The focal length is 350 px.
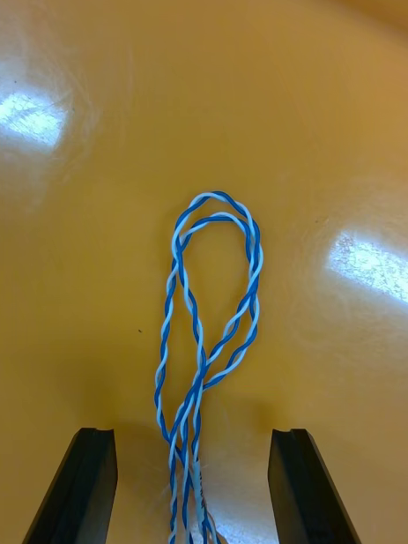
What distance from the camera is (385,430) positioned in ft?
0.377

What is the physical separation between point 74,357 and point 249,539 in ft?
0.284

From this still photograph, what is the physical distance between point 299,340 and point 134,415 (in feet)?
0.190

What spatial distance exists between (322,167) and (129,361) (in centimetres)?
8.3

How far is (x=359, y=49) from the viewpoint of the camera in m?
0.098

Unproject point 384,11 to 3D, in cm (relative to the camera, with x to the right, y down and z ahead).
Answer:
(5.0, -7.3, 9.7)

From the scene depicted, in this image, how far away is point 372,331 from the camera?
4.32 inches

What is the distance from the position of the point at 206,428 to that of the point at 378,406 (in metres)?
0.056

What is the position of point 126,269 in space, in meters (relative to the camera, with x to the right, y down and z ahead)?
(-0.024, -0.001, 0.105)

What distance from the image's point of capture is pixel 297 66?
9.8 centimetres

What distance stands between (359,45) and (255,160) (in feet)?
0.140

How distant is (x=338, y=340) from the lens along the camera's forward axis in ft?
0.361

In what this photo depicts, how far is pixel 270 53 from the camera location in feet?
0.320

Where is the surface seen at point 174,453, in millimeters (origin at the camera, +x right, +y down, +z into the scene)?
(-10, 59, 112)

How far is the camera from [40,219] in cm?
10.3

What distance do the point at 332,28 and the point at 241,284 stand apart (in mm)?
77

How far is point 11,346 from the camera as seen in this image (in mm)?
108

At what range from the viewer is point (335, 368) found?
0.365 ft
